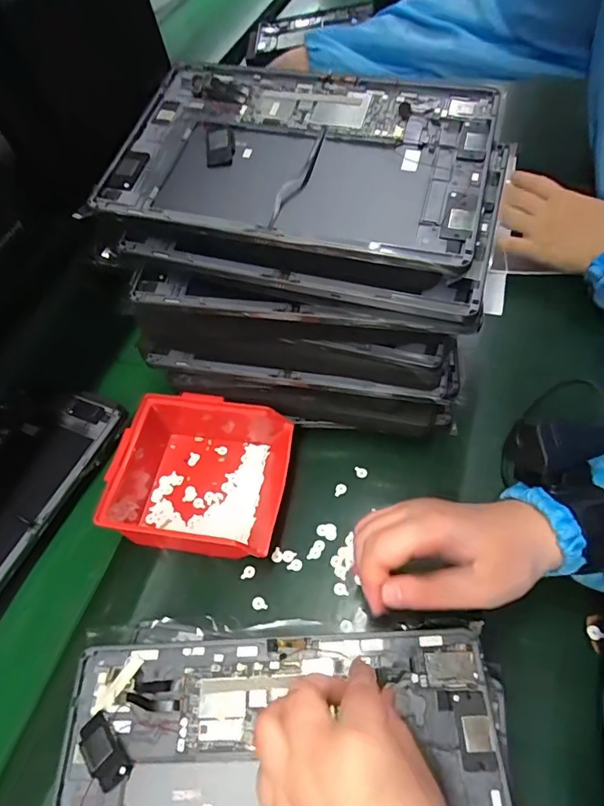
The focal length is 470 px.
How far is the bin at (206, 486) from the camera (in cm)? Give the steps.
Edge pixels: (113, 455), (284, 493)
Real size ≈ 15.1 cm
Apparent size = √((284 - 113)² + (493 - 455)²) = 175 px
Depth = focal length × real size / apparent size = 470 × 15.1 / 175 = 40.6 cm
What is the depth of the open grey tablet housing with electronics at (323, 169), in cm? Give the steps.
Edge pixels: (118, 154), (497, 202)
Real size ≈ 26.8 cm
Apparent size = √((497 - 118)² + (202 - 154)²) = 382 px
Depth = focal length × real size / apparent size = 470 × 26.8 / 382 = 33.0 cm
